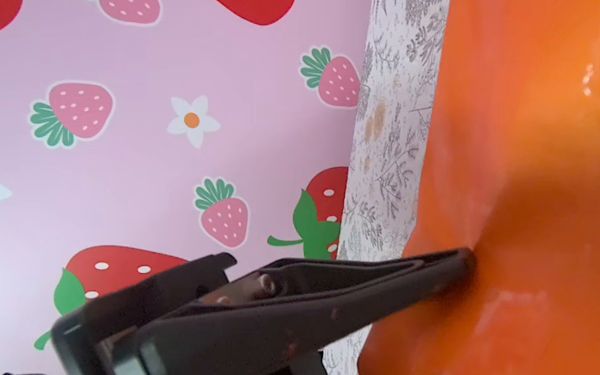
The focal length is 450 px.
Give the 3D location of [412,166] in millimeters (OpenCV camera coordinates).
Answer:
(99, -17, 382)

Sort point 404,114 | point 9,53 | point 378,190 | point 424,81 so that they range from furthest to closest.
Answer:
point 9,53 > point 378,190 > point 404,114 > point 424,81

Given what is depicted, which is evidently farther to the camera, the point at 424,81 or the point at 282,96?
the point at 282,96

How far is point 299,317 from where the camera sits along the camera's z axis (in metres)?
0.12

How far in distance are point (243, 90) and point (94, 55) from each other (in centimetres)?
17.6

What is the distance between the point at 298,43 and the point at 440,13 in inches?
12.78

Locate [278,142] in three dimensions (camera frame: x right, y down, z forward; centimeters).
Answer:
(-2.4, -5.8, 68.2)

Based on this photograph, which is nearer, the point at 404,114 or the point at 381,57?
the point at 404,114

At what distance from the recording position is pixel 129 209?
2.210 ft

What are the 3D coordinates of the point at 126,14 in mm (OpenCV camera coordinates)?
(-202, -194, 639)

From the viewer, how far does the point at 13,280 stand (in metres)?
0.68

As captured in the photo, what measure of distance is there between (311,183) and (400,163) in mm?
292

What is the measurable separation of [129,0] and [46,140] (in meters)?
0.19

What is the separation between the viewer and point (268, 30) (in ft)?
2.16

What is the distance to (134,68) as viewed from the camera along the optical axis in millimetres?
649

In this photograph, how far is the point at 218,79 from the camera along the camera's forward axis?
26.02 inches

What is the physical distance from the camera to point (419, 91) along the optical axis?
0.39 m

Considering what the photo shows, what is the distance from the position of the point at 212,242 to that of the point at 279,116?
0.20 m

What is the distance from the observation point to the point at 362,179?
1.793ft

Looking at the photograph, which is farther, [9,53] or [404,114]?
[9,53]

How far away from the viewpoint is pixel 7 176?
2.144ft

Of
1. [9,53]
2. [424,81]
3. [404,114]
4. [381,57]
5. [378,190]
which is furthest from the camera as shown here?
[9,53]

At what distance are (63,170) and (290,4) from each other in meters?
0.36
